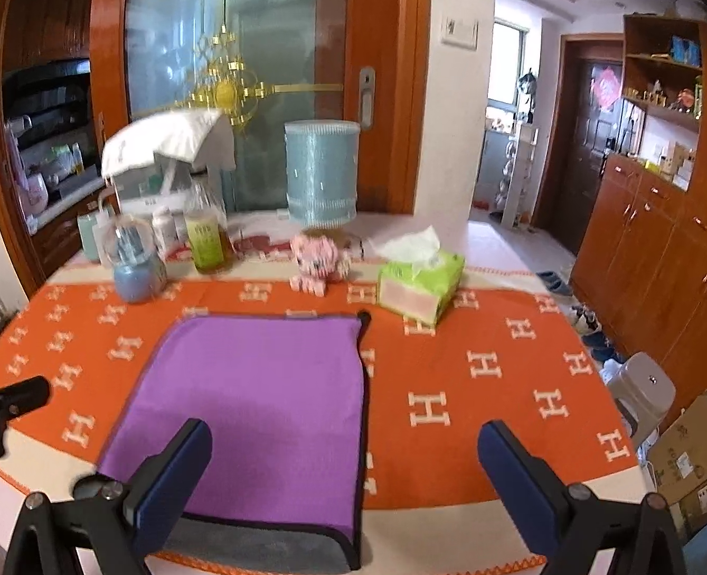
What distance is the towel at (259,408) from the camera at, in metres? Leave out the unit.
0.330
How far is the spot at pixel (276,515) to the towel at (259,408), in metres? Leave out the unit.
0.126
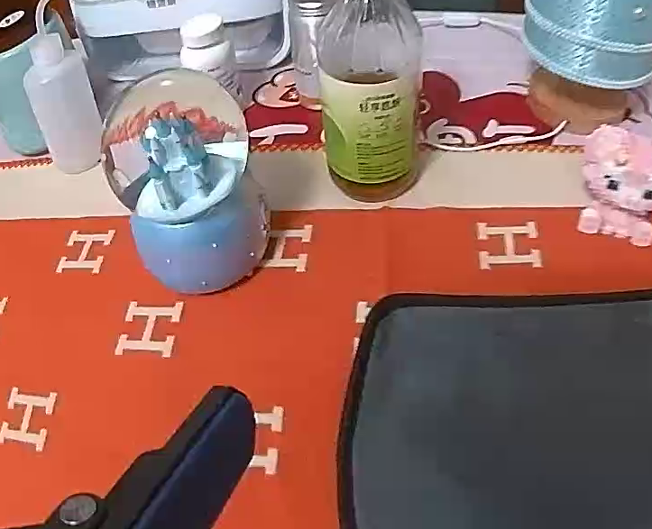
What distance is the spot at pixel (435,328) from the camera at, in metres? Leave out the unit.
0.350
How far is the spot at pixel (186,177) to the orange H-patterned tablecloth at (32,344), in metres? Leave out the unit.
0.193
